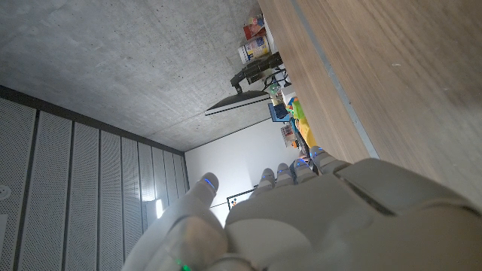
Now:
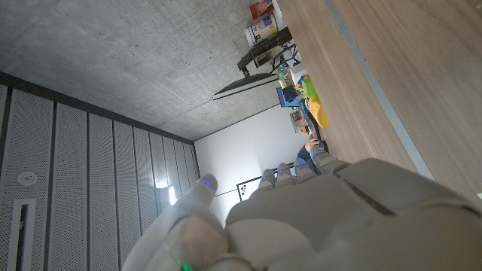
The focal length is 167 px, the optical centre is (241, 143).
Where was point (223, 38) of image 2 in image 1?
[217, 55]
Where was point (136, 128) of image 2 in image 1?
[125, 138]
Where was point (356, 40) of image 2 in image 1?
[341, 83]
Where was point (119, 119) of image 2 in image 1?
[107, 129]
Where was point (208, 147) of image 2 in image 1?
[199, 158]
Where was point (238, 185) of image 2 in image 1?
[228, 198]
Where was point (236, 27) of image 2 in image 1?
[230, 45]
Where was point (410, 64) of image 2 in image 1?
[389, 118]
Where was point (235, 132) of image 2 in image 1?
[226, 144]
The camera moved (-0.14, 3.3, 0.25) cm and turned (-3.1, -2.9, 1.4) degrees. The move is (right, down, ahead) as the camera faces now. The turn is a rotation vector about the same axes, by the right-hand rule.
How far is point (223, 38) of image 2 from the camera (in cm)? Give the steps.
In image 1: (217, 55)
Lens distortion: small, but non-square pixels can throw off triangulation
Estimated depth ≈ 121.1 cm
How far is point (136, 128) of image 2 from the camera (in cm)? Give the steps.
In image 1: (125, 138)
Lens distortion: small
Without the rotation = (125, 138) rotated by (3.1, 2.9, -1.4) degrees = (137, 132)
Shift in y = 132 − 128 = 4 px, too small to triangulate
Estimated depth ≈ 176.9 cm
